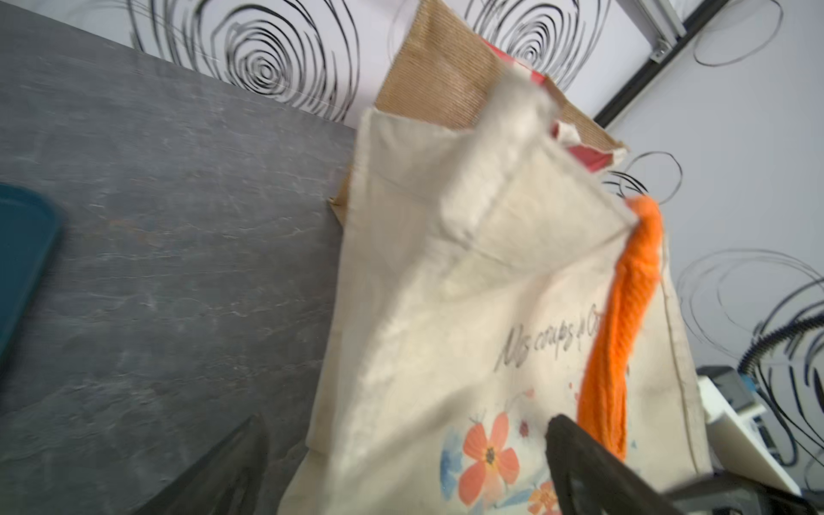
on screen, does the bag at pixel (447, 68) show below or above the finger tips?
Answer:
above
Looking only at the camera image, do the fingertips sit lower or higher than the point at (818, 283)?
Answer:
lower
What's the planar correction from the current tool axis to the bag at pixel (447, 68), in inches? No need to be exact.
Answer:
1 inch right and 5 inches up
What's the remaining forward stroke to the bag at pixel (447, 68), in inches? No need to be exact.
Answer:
10 inches
